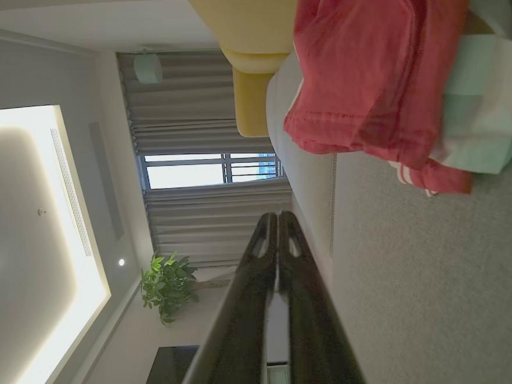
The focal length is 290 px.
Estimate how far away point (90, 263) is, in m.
3.007
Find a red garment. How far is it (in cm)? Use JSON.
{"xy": [381, 13], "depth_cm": 13.9}
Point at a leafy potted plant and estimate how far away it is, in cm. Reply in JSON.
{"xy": [167, 280], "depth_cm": 336.6}
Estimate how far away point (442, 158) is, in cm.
14.2
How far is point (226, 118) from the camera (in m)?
3.598
